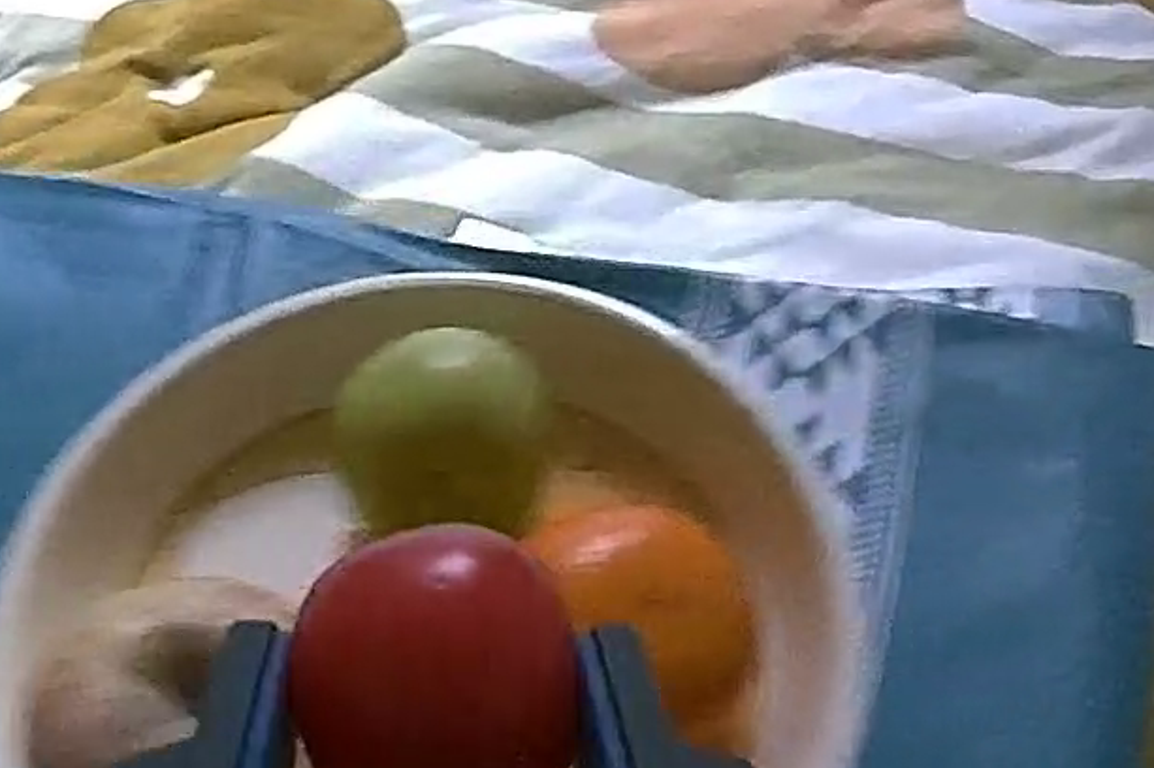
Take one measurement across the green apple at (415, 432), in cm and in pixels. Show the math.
Actual size ≈ 4.9 cm
Edges: (336, 432), (550, 432)
Apparent size = 550 − 336 = 214 px
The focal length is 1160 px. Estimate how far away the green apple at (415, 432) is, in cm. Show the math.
Depth = focal length × actual size / apparent size = 1160 × 4.9 / 214 = 26.6 cm
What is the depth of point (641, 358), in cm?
28.8
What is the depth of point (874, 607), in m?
0.261
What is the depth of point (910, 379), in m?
0.298
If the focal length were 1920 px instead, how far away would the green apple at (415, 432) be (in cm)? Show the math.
Depth = focal length × actual size / apparent size = 1920 × 4.9 / 214 = 44.0 cm
